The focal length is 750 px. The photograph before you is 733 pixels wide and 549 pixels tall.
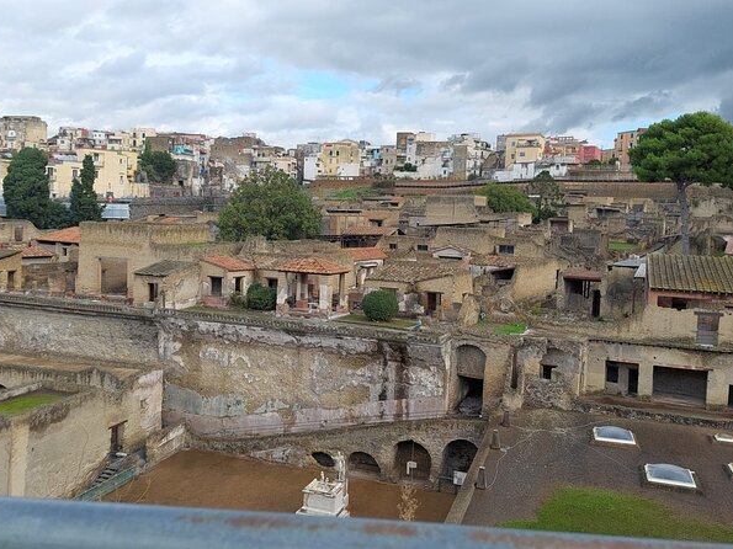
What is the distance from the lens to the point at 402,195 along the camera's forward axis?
65738mm

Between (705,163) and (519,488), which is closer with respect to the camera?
(519,488)

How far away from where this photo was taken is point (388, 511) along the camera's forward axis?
19963 mm

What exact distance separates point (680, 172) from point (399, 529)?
36378 mm

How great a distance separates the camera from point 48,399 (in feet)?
66.9

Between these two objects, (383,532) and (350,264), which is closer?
(383,532)

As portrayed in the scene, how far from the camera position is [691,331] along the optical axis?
72.6ft

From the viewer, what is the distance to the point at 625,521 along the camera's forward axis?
1375 cm

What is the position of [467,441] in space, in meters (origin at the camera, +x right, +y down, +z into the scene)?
(2.89, 4.78, 21.42)

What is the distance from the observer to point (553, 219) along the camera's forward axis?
45728 mm

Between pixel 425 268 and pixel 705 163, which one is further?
pixel 705 163

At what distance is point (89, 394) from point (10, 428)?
3063 mm

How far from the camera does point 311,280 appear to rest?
28.8 metres

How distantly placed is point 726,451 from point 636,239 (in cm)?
2384

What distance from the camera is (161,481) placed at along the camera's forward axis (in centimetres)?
2092

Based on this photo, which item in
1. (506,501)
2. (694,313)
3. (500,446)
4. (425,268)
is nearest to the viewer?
(506,501)

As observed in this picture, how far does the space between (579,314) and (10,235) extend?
103ft

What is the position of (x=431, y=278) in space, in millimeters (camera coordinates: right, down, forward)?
(2365, 156, 27083)

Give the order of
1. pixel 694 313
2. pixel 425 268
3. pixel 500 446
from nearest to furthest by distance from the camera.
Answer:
pixel 500 446 < pixel 694 313 < pixel 425 268

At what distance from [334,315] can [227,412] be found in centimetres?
513

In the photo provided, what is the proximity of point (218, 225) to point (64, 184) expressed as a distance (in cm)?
2586

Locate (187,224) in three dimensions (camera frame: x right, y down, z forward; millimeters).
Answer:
(-8394, -2344, 34948)

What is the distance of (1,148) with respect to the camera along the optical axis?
74988 mm
